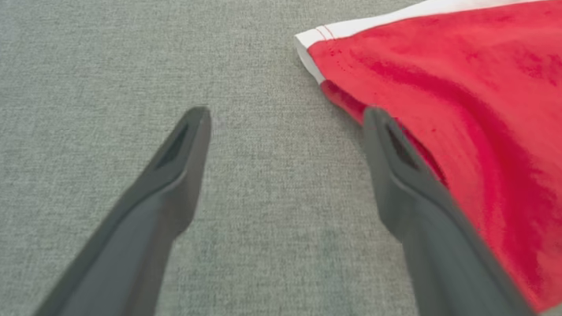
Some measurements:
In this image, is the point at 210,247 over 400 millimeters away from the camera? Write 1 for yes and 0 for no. 0
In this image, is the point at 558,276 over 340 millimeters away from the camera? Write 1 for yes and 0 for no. 0
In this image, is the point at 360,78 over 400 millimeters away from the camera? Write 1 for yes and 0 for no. 0
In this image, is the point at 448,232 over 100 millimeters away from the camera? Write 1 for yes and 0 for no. 0
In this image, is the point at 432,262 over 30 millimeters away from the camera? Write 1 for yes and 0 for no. 1
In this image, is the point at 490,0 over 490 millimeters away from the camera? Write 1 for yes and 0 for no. 0
